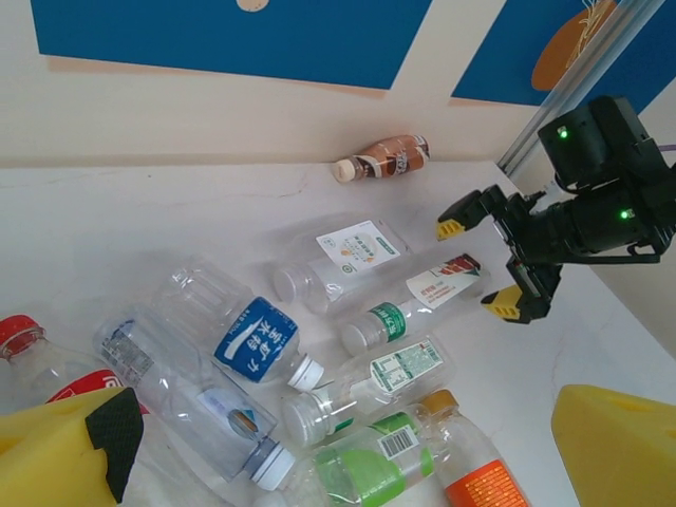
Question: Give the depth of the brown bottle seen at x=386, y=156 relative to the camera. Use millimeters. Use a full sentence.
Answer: The z-distance from the camera to the brown bottle seen at x=386, y=156 is 628 millimeters.

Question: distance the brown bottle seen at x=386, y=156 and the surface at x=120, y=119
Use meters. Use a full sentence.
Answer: The real-world distance between the brown bottle seen at x=386, y=156 and the surface at x=120, y=119 is approximately 0.357 meters.

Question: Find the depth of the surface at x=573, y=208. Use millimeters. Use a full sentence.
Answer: The surface at x=573, y=208 is at a depth of 372 millimeters.

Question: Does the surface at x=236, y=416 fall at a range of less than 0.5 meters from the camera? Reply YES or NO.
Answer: YES

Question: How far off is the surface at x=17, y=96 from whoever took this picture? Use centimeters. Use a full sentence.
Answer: Relative to the camera, the surface at x=17, y=96 sits at a depth of 39.6 centimeters.

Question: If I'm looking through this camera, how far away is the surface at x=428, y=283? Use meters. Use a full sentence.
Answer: The surface at x=428, y=283 has a depth from the camera of 0.456 meters.

